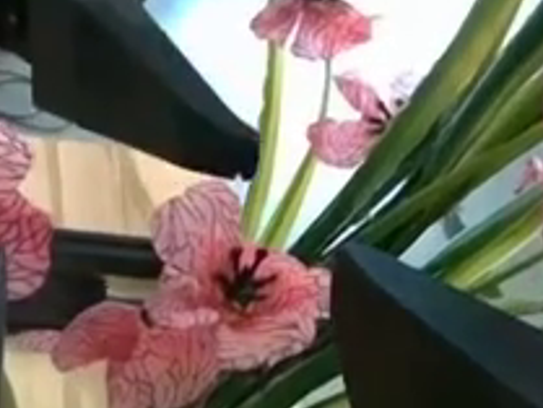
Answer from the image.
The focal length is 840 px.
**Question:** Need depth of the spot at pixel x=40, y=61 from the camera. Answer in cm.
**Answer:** 19.7 centimetres

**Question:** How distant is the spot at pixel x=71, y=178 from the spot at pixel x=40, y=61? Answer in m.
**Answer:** 0.407 metres

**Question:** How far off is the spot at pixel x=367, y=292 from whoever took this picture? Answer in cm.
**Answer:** 9.9 centimetres

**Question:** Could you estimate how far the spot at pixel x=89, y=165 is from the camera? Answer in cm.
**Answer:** 61.4 centimetres

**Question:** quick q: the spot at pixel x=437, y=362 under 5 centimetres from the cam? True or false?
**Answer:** false

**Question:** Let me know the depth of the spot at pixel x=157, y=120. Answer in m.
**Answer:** 0.180 metres

